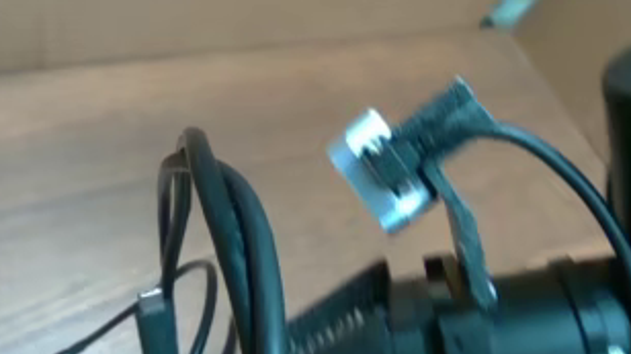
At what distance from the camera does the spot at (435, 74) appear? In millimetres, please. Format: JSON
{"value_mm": 980}
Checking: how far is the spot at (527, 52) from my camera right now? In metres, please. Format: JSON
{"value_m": 1.105}
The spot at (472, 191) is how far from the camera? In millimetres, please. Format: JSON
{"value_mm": 876}
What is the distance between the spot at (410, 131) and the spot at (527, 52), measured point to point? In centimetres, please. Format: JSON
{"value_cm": 94.8}
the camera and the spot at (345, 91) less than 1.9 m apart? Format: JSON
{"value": true}
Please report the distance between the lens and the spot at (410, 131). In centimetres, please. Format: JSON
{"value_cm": 22.9}
